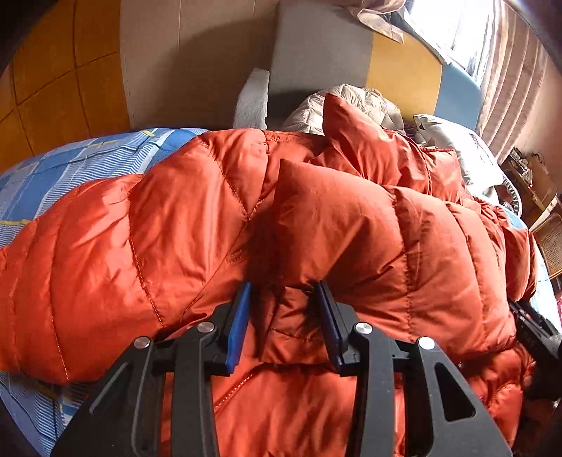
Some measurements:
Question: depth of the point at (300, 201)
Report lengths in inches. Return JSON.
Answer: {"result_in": 4.4}

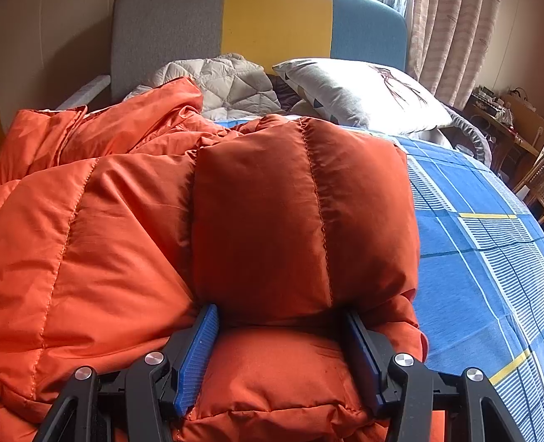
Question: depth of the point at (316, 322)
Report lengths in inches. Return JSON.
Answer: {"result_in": 4.0}

